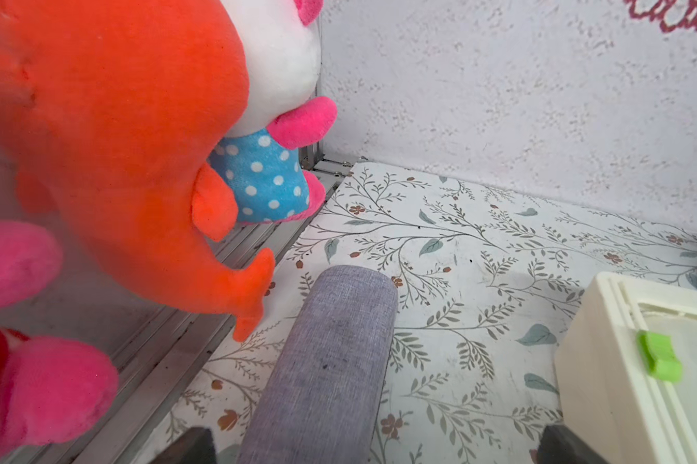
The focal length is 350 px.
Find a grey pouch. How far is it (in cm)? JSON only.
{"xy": [317, 397], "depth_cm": 18.0}
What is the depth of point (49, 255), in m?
0.118
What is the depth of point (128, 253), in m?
0.181
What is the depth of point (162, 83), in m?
0.140
